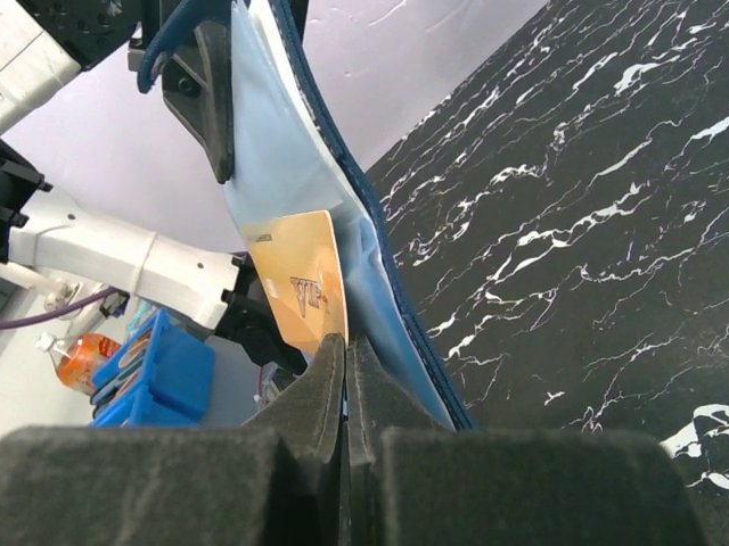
How far is the point at (98, 132) to the point at (407, 222)? (in metres) A rough figure will do. About 0.45 metres
What's the z-distance of the point at (63, 365) from the camera? (in metres) A rough figure will do. About 0.84 metres
Need depth of the point at (10, 395) from the camera. (in metres) A rough figure will do. About 2.22 metres
How long would a straight line from the point at (669, 360) to the point at (211, 216) be? (in metres) A rough figure will do. About 0.67 metres
How far away from the viewer does the point at (669, 360) sit? (in metres) A rough figure will do. About 0.32 metres
How far back from the lens is the point at (407, 222)? (in metres) A rough figure will do. About 0.62 metres
